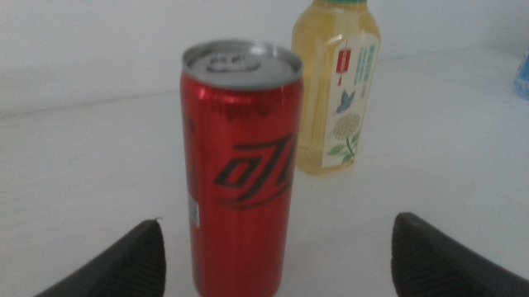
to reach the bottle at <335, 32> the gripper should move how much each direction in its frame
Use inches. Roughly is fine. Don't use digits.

Right two inches, up two inches and forward seven inches

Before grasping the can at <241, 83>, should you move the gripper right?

No

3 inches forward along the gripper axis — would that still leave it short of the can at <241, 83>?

No

